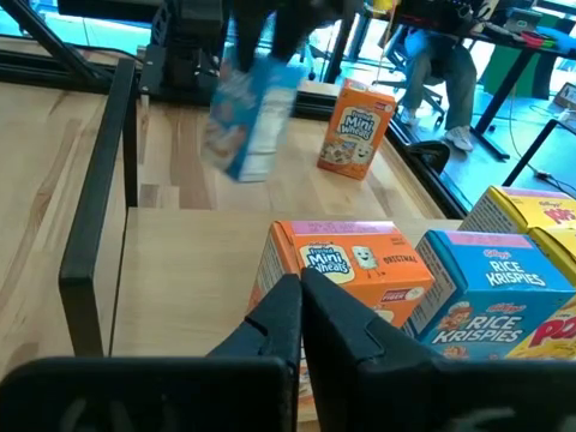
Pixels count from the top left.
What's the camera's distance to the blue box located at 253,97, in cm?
36.9
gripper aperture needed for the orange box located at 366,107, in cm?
7.3
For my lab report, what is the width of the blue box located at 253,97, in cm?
8.3
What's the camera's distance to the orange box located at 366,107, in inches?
20.0
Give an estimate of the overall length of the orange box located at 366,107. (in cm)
12.6
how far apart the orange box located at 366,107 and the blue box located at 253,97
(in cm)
20.1
